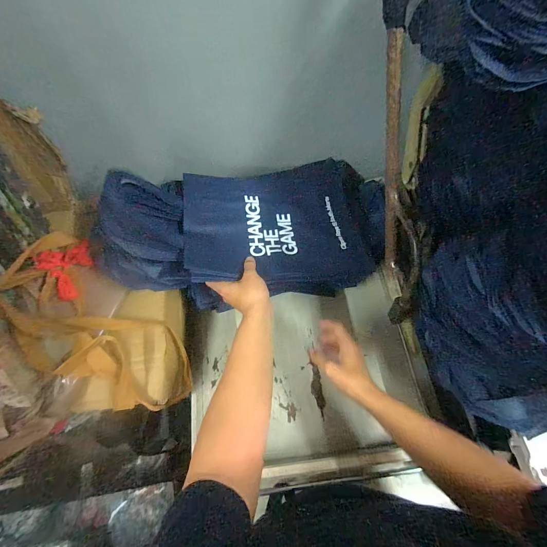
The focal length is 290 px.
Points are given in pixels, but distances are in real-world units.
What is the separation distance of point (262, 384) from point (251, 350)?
1.90 inches

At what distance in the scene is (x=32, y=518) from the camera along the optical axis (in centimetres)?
49.0

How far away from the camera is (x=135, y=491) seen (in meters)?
0.515

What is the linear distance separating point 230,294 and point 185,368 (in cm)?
18.3

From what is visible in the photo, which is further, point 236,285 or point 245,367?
point 236,285

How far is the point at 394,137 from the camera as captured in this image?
411 millimetres

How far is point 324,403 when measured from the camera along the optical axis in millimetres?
589

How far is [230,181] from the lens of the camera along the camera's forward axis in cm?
61.3

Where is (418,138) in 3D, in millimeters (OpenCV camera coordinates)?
(286, -268, 573)

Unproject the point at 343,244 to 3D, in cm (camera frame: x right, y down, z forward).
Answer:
(13.8, -5.8, 57.6)

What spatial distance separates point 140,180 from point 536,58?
560 millimetres

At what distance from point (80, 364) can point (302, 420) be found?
0.409m

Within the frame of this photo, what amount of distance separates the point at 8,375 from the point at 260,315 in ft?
1.224

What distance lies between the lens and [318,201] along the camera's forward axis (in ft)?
2.090

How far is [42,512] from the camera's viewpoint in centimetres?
50.1

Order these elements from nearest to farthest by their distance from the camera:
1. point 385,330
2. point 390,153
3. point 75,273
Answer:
point 390,153, point 75,273, point 385,330

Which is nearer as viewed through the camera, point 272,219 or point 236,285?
point 236,285

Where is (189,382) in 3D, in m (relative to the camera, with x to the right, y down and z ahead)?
(-0.158, 0.206, 0.546)

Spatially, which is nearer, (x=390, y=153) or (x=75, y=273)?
(x=390, y=153)

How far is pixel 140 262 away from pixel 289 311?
333 millimetres

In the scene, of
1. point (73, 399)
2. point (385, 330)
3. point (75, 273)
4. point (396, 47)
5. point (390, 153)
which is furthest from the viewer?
point (385, 330)

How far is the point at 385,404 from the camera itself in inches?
16.11

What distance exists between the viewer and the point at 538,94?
0.322 metres
